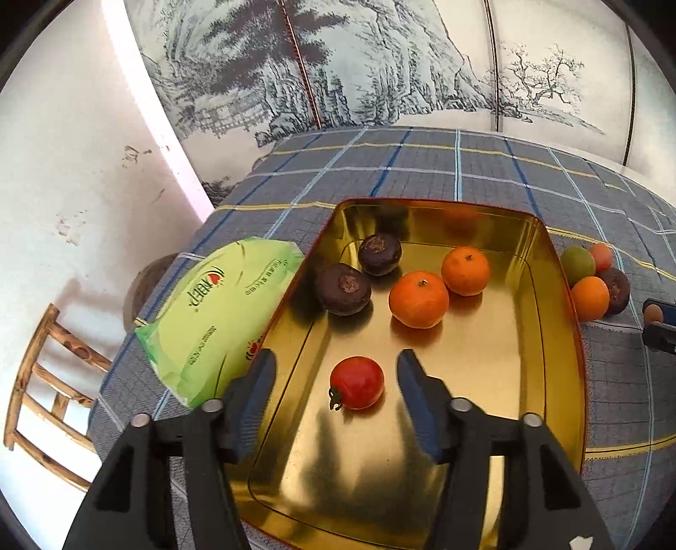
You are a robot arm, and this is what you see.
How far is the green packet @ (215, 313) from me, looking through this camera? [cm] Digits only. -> 14.9
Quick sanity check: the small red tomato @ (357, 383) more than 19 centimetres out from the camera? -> No
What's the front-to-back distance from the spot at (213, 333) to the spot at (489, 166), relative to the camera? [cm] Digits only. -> 17.0
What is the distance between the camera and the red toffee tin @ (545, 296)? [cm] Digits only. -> 14.6
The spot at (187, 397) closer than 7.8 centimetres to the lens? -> No
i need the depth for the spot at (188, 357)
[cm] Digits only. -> 13.6
